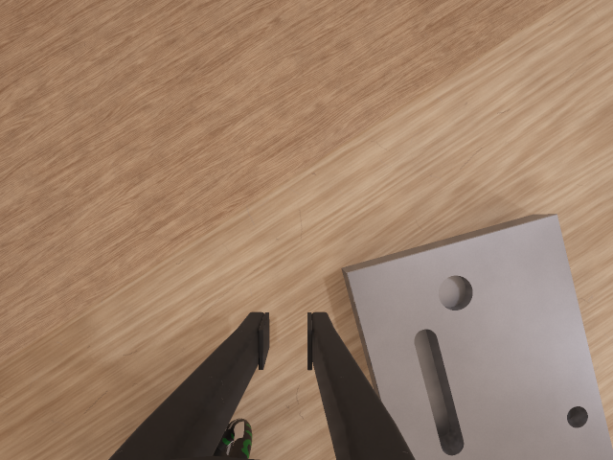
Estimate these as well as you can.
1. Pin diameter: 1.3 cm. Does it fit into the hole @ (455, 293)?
yes
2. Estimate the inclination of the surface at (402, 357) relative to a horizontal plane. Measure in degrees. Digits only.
0
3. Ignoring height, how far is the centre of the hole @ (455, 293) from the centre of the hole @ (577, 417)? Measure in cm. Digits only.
11.9
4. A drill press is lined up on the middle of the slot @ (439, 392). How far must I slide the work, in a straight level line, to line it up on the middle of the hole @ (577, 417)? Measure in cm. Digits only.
9.6
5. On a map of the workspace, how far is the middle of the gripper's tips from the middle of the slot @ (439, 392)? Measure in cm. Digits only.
11.0
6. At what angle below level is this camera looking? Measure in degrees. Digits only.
87
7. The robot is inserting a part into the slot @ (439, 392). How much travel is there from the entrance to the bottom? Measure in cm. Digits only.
1.7
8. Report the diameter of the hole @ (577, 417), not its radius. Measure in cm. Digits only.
1.5
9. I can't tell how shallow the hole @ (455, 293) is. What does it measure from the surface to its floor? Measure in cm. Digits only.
0.8
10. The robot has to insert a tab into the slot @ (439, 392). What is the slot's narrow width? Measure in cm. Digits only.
1.5
